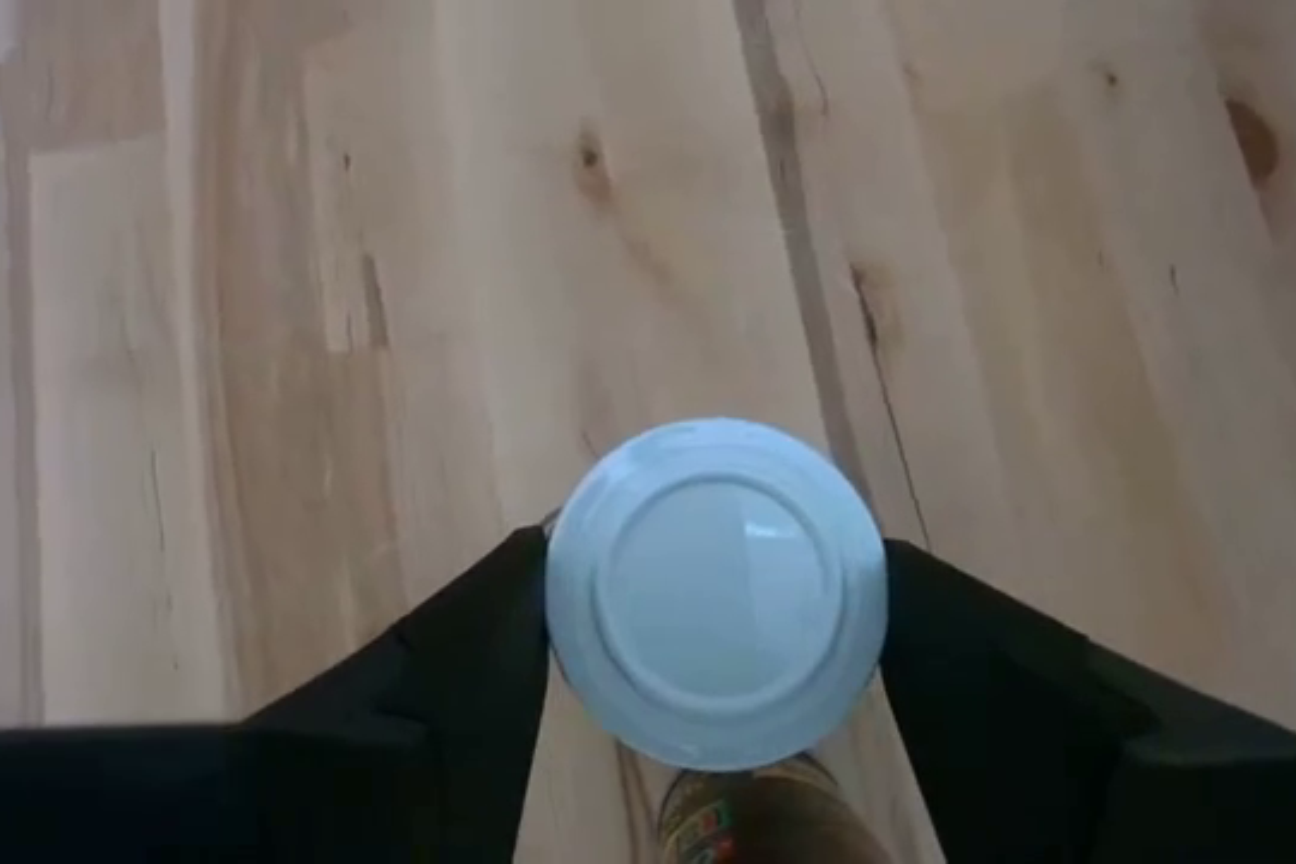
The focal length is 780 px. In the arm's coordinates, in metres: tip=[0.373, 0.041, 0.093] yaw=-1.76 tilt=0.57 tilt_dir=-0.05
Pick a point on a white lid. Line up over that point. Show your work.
White lid: at (718, 560)
Where the gripper would land: (718, 570)
Error right in the picture ≈ 0.001 m
Error up in the picture ≈ 0.001 m
Picture right, in the arm's axes = (cos(yaw), sin(yaw)) = (cos(-1.76), sin(-1.76)) = (-0.188, -0.982)
Picture up, in the arm's axes = (-sin(yaw), cos(yaw)) = (0.982, -0.188)
Move = error right * picture right + error up * picture up = 0.001 * (-0.188, -0.982) + 0.001 * (0.982, -0.188) = (0.001, -0.001) m
New position = tip + move = (0.373, 0.041) + (0.001, -0.001) = (0.374, 0.040) m
Length of the move = sqrt(0.001^2 + (-0.001)^2) = 0.001 m
Already lined up (within 0.02 m)? 0.001 < 0.02, so yes
